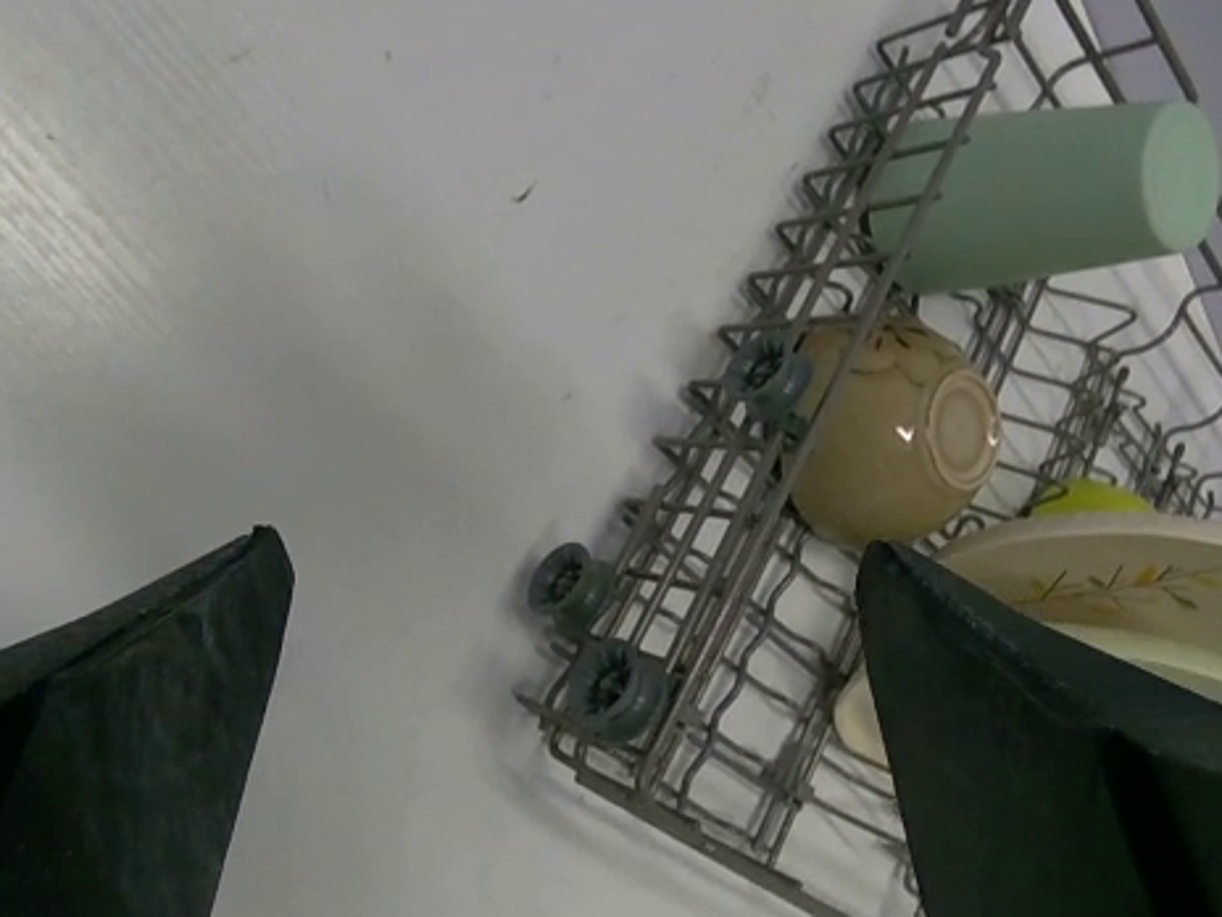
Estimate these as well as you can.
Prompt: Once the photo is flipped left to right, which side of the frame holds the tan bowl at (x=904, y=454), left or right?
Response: left

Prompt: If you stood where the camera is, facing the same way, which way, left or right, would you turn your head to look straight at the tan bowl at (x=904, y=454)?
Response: right

